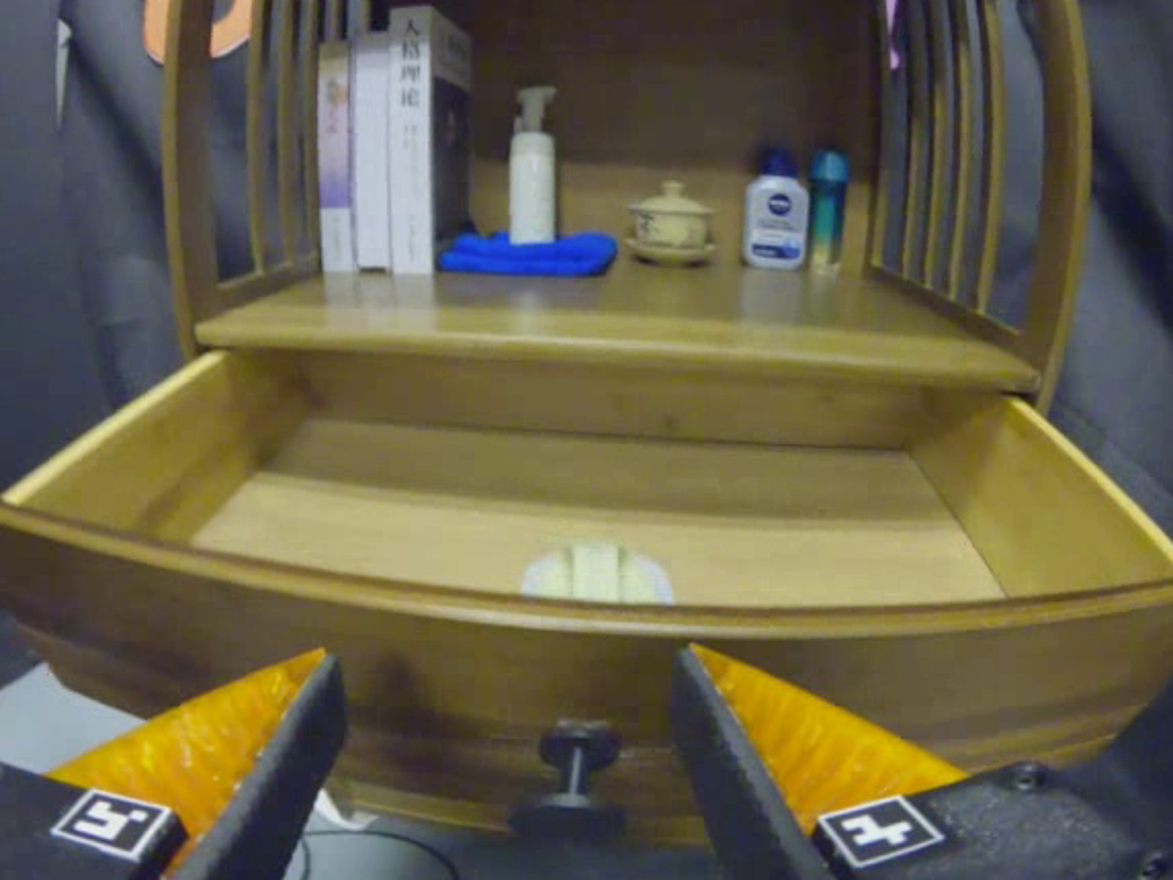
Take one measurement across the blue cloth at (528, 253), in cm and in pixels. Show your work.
Actual size ≈ 14.8 cm
Edge pixels: (443, 253), (615, 253)
Size in the image = 615 - 443 = 172 px
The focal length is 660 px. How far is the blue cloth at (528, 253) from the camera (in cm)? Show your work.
Distance = focal length · actual size / size in the image = 660 · 14.8 / 172 = 56.8 cm
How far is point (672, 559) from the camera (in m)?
0.346
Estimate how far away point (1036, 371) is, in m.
0.308
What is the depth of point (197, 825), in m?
0.069
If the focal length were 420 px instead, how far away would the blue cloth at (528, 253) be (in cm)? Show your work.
Distance = focal length · actual size / size in the image = 420 · 14.8 / 172 = 36.1 cm
